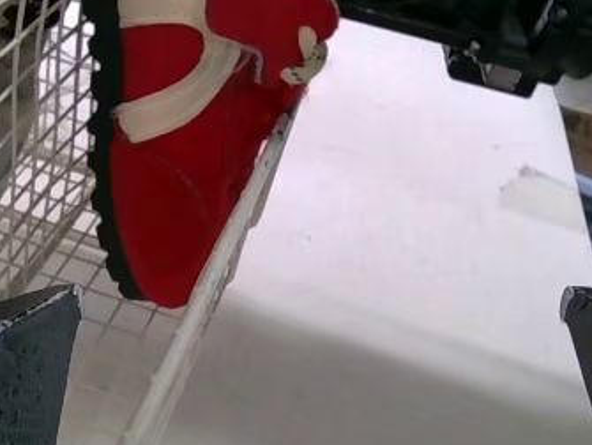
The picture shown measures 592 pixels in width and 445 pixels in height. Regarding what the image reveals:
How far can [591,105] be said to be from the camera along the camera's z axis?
0.688 feet

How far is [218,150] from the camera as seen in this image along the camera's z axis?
0.616 feet

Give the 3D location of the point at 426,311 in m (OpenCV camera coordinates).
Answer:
(0.062, 0.042, 0.335)

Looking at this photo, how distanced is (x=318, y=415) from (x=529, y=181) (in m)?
0.268

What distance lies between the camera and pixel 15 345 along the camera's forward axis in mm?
75

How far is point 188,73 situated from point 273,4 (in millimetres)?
27

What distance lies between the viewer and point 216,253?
152mm

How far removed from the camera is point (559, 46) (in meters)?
0.196

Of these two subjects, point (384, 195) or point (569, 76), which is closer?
point (569, 76)

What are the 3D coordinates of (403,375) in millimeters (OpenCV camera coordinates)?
(46, 65, 299)

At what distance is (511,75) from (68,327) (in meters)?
0.159

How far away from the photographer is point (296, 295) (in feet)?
1.044

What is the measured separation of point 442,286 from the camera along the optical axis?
1.162 feet

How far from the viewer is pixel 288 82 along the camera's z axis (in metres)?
0.178

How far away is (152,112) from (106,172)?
24 mm

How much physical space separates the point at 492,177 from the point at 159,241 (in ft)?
1.008

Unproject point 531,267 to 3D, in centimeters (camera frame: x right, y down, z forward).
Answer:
(12.9, 2.5, 39.2)

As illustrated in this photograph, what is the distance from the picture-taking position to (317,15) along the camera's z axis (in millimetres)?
166
